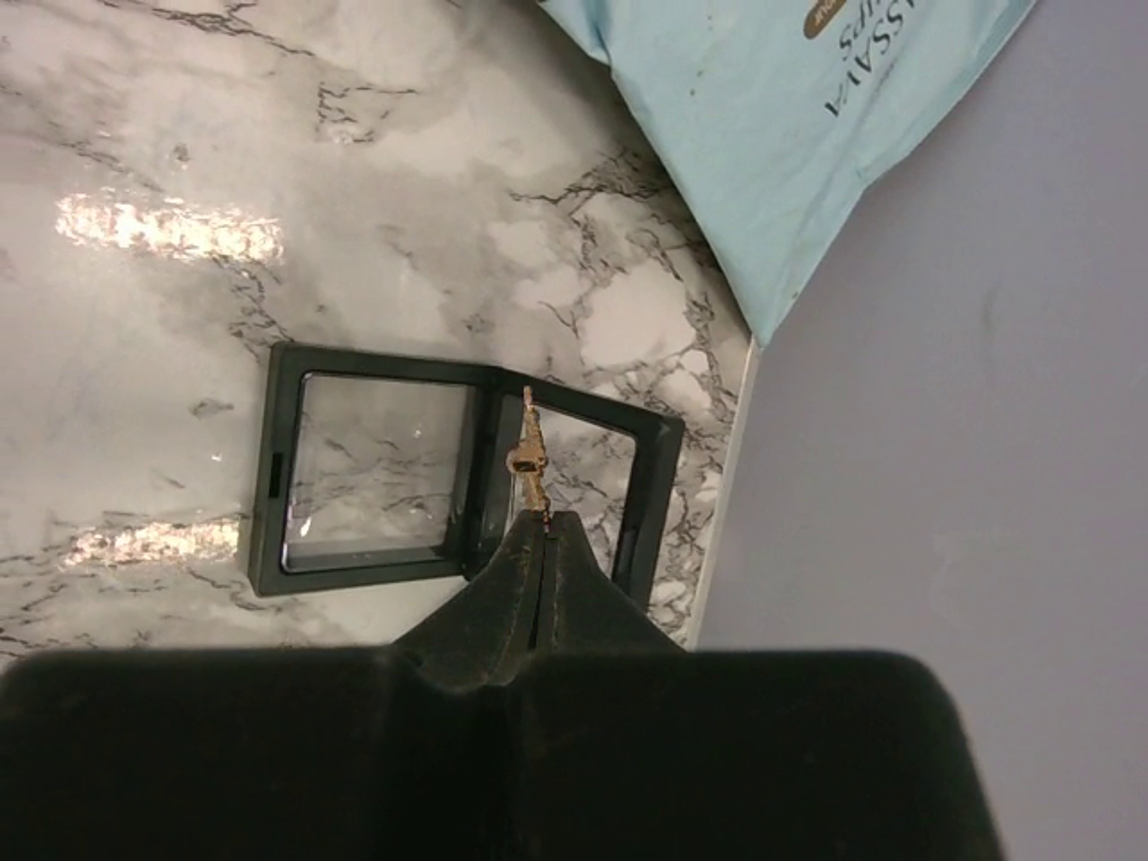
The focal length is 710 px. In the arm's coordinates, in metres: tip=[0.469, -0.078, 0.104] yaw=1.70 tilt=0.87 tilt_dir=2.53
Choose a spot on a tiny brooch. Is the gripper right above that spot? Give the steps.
Tiny brooch: pixel (526, 449)
Going straight down, the gripper lands at: (382, 442)
Error right in the image ≈ 0.005 m
Error up in the image ≈ 0.013 m
Image right, in the arm's axes = (cos(yaw), sin(yaw)) = (cos(1.70), sin(1.70)) = (-0.129, 0.992)
Image up, in the arm's axes = (-sin(yaw), cos(yaw)) = (-0.992, -0.129)
Move = error right * image right + error up * image up = 0.005 * (-0.129, 0.992) + 0.013 * (-0.992, -0.129) = (-0.014, 0.003) m
New position = tip + move = (0.469, -0.078) + (-0.014, 0.003) = (0.455, -0.075) m
Distance to move = sqrt((-0.014)^2 + 0.003^2) = 0.014 m
Lined up (within 0.02 m)? 0.014 < 0.02, so yes
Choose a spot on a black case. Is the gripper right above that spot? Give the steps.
Black case: pixel (377, 474)
Going straight down, the gripper lands at: (382, 442)
Error right in the image ≈ -0.002 m
Error up in the image ≈ -0.010 m
Image right, in the arm's axes = (cos(yaw), sin(yaw)) = (cos(1.70), sin(1.70)) = (-0.129, 0.992)
Image up, in the arm's axes = (-sin(yaw), cos(yaw)) = (-0.992, -0.129)
Move = error right * image right + error up * image up = -0.002 * (-0.129, 0.992) + (-0.010) * (-0.992, -0.129) = (0.010, -0.001) m
New position = tip + move = (0.469, -0.078) + (0.010, -0.001) = (0.479, -0.079) m
Distance to move = sqrt(0.010^2 + (-0.001)^2) = 0.010 m
Lined up (within 0.02 m)? 0.010 < 0.02, so yes
